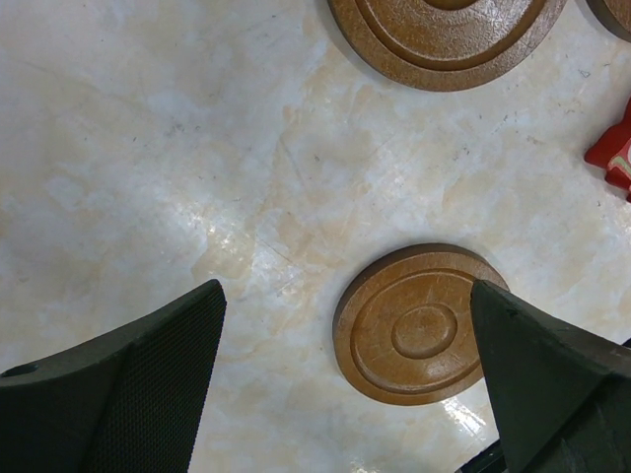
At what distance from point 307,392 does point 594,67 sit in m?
0.243

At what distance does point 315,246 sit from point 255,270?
3.4 centimetres

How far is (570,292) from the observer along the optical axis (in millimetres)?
256

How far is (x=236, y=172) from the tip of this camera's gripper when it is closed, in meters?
0.093

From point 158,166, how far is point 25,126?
0.056m

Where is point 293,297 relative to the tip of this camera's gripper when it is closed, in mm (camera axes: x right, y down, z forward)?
(-23, 15, 92)

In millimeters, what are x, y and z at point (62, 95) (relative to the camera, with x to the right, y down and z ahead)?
(-109, -61, 191)

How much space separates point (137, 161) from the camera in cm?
20.4

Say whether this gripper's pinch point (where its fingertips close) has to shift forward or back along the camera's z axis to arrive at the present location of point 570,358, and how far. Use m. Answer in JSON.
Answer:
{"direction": "back", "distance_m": 0.068}

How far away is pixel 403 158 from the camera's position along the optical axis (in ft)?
0.699

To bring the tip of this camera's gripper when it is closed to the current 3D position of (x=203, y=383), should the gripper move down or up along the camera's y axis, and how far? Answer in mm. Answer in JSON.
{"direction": "down", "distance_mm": 24}

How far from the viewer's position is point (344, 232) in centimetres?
22.7

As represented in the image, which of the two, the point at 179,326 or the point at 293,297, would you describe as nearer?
the point at 179,326

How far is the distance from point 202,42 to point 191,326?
0.128m

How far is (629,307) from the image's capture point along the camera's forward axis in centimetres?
26.6

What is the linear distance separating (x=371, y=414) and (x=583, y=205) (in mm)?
187

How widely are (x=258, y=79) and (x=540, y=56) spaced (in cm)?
13.6

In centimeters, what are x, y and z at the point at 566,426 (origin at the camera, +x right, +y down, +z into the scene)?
(5.1, 3.9, 8.3)

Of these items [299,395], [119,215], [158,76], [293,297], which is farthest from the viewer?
[299,395]

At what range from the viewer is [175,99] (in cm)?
19.4

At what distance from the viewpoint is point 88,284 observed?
228mm

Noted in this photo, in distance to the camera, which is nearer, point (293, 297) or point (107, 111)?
point (107, 111)

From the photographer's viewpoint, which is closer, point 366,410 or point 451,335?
point 451,335

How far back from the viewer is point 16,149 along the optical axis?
19.8 cm

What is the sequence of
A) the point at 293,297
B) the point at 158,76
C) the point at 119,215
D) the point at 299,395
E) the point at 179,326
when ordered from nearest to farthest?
the point at 179,326 < the point at 158,76 < the point at 119,215 < the point at 293,297 < the point at 299,395

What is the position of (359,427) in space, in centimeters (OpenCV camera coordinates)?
(3.0, 12.9, 28.6)

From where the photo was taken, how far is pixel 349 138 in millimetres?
207
